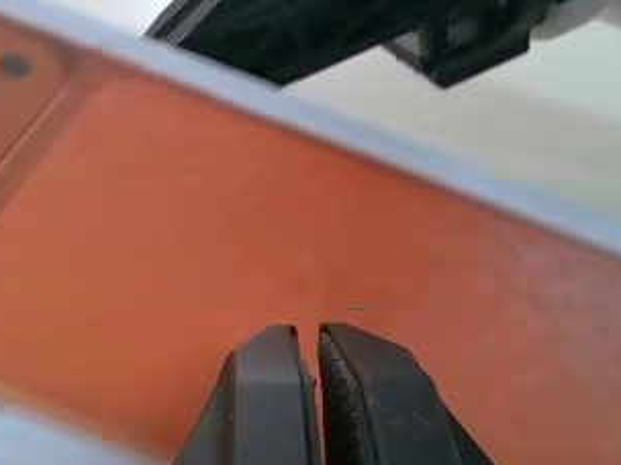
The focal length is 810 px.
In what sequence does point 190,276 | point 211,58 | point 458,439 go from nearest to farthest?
point 458,439
point 190,276
point 211,58

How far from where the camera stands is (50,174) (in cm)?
12.4

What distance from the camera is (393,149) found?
0.512ft

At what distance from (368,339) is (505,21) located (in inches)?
5.13

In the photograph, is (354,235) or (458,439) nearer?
(458,439)

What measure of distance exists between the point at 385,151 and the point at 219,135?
3.2 cm

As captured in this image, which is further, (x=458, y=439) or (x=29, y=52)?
(x=29, y=52)

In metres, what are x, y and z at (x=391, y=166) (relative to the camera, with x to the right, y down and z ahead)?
(0.015, -0.012, 0.152)

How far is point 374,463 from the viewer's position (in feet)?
0.22

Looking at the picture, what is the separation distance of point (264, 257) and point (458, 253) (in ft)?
0.12

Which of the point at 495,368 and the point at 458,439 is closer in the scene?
the point at 458,439

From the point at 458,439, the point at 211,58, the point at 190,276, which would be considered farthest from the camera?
the point at 211,58

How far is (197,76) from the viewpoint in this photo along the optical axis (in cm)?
15.6

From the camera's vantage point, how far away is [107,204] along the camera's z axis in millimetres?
123

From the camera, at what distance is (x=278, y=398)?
0.07 m

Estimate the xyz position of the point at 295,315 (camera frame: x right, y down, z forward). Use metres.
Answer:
(-0.002, 0.012, 0.120)

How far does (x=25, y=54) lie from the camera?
0.478 ft

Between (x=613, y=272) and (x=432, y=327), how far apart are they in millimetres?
45

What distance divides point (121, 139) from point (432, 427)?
84mm

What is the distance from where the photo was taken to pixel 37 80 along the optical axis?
0.462ft

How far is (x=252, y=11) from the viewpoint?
17.9cm

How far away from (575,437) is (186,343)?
0.06 meters

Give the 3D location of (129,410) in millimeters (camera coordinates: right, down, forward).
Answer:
(-23, 23, 100)
